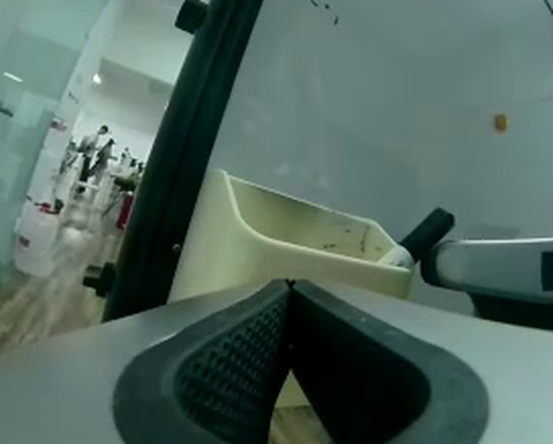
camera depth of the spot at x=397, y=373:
7.3 cm
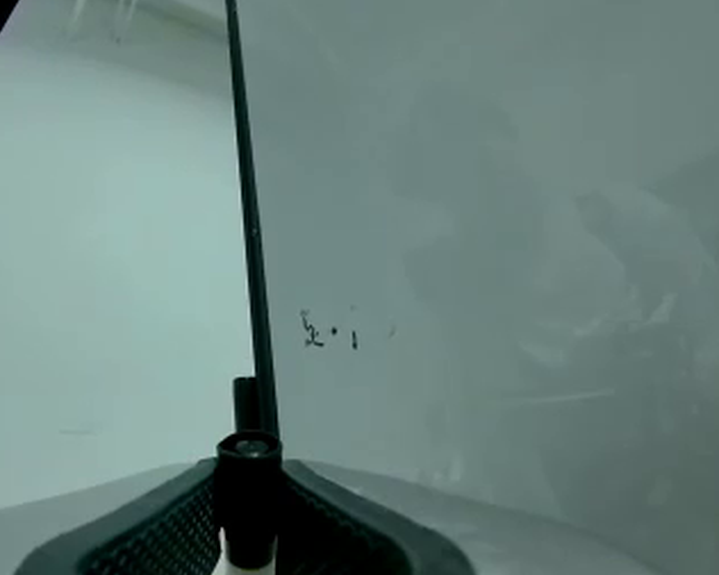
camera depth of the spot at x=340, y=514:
7.7 cm
